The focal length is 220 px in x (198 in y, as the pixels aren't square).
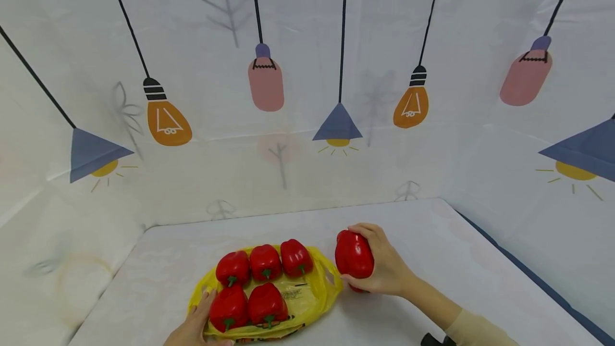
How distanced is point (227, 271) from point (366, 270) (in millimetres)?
309

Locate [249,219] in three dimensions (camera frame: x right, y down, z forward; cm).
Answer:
(-19.4, 16.8, 72.7)

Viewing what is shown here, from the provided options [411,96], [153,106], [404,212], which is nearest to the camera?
[153,106]

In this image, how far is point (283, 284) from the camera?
51.7cm

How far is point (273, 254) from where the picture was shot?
529 millimetres

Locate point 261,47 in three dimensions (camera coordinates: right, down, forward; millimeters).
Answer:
(-97, -299, 464)

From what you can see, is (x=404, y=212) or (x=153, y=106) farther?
(x=404, y=212)

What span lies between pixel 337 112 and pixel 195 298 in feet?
1.93

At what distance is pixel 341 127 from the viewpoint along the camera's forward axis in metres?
0.58

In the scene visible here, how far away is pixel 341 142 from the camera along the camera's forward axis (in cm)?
61.3

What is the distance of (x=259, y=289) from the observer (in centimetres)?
46.9

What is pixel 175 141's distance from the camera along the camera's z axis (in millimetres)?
553

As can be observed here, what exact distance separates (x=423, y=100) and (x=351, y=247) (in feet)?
1.53

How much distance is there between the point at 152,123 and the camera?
52.7 cm

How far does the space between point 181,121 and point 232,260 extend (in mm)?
384

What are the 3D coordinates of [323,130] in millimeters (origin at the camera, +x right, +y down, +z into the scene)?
(41, -128, 585)

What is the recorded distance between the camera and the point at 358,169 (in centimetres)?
68.2

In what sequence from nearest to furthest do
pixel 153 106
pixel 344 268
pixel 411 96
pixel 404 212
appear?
pixel 344 268 < pixel 153 106 < pixel 411 96 < pixel 404 212

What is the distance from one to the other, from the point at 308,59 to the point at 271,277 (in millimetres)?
558

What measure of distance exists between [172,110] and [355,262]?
1.743 ft

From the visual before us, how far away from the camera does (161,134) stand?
0.54 m

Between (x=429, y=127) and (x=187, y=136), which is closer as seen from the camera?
(x=187, y=136)
